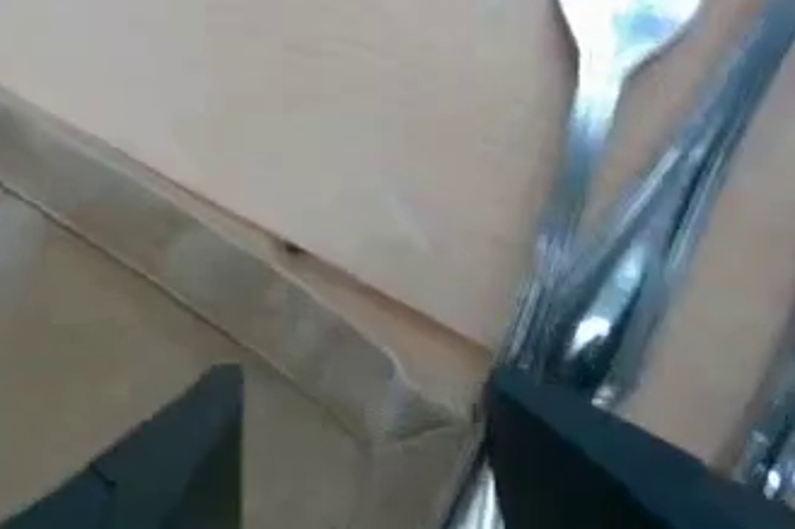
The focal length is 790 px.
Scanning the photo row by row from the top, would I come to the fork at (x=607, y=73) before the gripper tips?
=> yes
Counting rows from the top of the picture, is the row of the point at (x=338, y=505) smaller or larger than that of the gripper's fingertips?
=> larger
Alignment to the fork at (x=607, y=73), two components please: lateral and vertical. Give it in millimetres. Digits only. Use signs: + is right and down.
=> 41, -41
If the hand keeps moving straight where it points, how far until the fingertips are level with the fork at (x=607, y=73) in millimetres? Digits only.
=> 50
